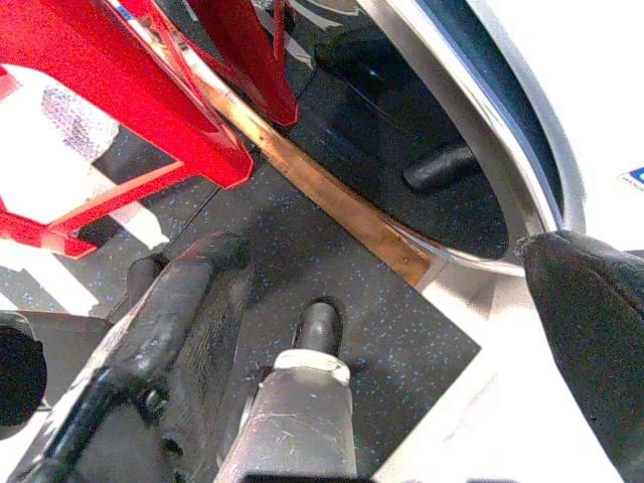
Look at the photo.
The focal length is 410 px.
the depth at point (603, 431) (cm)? approximately 7.4cm
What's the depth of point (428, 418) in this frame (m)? approximately 0.677m
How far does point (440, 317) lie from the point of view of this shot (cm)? approximately 68.2cm
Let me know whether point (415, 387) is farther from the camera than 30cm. yes
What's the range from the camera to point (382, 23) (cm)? approximately 17.5cm
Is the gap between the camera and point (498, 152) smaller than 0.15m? no
